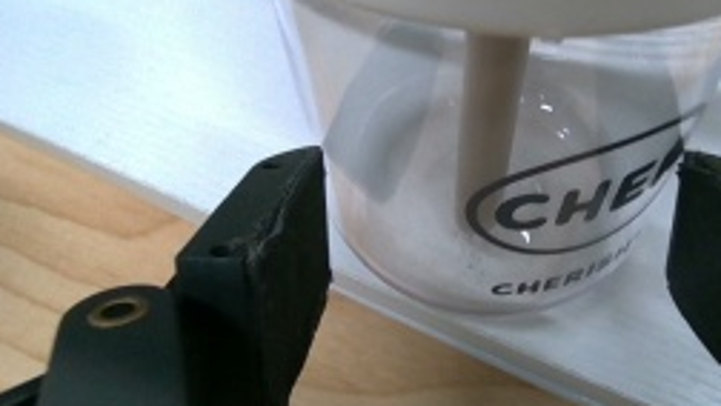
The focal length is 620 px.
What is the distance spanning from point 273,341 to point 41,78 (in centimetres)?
14.4

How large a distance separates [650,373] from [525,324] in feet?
0.088

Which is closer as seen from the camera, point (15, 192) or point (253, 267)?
point (253, 267)

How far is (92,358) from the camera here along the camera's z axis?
0.213ft

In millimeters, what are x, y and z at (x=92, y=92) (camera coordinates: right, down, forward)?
(-73, -31, 182)

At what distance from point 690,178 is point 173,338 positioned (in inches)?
2.94

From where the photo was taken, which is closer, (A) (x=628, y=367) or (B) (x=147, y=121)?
(A) (x=628, y=367)

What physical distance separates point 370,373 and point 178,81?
0.097 meters

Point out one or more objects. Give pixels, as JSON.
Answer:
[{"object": "clear plastic cup", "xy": [516, 204]}]

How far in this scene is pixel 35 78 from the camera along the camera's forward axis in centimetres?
18.8

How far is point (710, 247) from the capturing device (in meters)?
0.084

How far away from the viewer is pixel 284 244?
0.082m

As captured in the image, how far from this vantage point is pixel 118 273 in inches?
6.58

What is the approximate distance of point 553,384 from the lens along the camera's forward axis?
13.1 cm

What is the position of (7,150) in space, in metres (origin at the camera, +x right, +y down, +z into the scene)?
(-0.102, -0.016, 0.196)

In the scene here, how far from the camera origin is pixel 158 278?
0.540 ft

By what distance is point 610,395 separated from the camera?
12.1 centimetres

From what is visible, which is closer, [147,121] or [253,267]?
[253,267]
